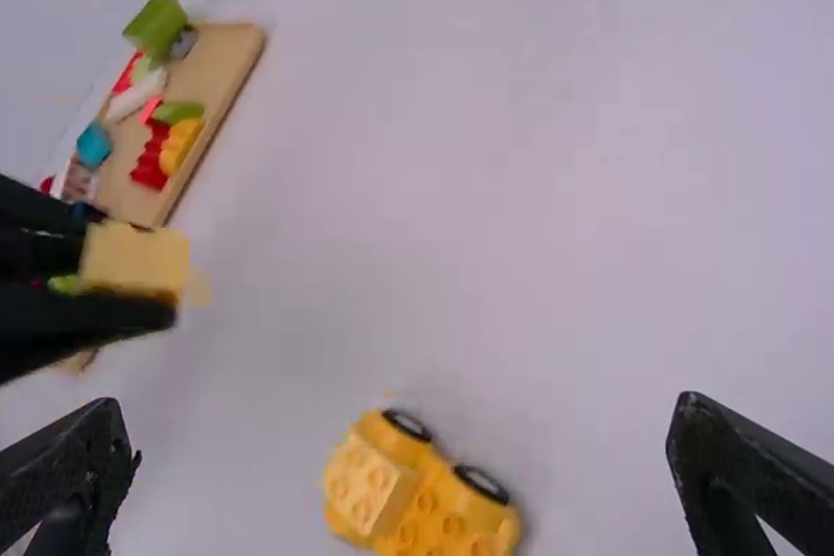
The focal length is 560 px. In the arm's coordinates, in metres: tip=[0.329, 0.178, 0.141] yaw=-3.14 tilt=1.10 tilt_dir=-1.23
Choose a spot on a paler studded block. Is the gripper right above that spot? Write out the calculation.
Paler studded block: pixel (368, 490)
Going straight down, the gripper lands at: (639, 498)
Error right in the image: about -0.104 m
Error up in the image: about 0.006 m
Image right, in the arm's axes = (cos(yaw), sin(yaw)) = (cos(-3.14), sin(-3.14)) = (-1.000, -0.002)
Image up, in the arm's axes = (-sin(yaw), cos(yaw)) = (0.002, -1.000)
Move = error right * image right + error up * image up = -0.104 * (-1.000, -0.002) + 0.006 * (0.002, -1.000) = (0.104, -0.006) m
New position = tip + move = (0.329, 0.178) + (0.104, -0.006) = (0.433, 0.172) m
Length of the move = sqrt(0.104^2 + (-0.006)^2) = 0.104 m
Lined up (within 0.02 m)? 0.104 >= 0.02, so no
